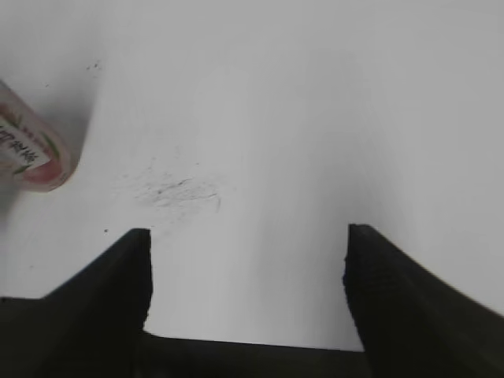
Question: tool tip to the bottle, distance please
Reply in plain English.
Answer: 29.5 centimetres from the fingertips.

